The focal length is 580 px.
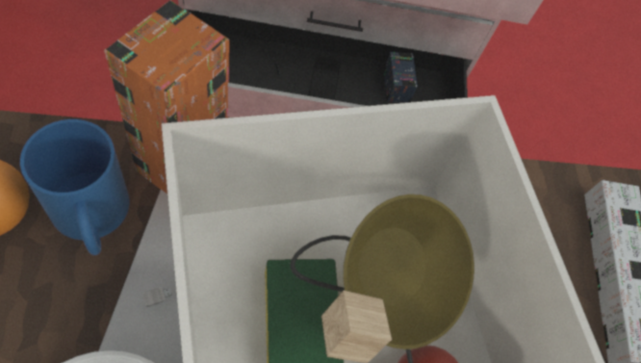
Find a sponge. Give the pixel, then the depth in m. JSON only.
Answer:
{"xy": [298, 318], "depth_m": 0.556}

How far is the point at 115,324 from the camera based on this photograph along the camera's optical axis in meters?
0.561

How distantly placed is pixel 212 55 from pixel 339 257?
10.15 inches

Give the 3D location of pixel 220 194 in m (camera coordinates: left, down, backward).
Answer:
(0.101, 0.014, -0.594)

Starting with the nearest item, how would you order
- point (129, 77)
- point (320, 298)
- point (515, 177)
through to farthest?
1. point (129, 77)
2. point (515, 177)
3. point (320, 298)

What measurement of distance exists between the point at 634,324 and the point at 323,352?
1.053ft

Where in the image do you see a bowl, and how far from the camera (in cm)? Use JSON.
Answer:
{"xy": [412, 267], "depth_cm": 53.6}

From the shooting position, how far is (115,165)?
0.537 meters

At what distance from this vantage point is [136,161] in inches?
24.19

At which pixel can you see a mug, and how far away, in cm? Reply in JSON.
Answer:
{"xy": [74, 168], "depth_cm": 61.1}

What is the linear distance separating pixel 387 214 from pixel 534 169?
0.958 feet

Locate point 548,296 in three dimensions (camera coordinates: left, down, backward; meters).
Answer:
(-0.187, 0.094, -0.483)

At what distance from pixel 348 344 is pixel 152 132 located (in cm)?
25.7

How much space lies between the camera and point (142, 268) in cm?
59.0

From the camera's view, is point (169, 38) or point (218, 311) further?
point (218, 311)

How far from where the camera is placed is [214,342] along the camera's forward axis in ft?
1.848

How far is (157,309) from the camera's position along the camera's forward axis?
0.573 m

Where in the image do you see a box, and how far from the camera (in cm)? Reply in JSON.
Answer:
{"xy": [627, 280], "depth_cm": 62.0}

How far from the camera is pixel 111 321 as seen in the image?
1.841 feet

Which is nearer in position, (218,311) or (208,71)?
(208,71)

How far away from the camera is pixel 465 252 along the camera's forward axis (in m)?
0.527
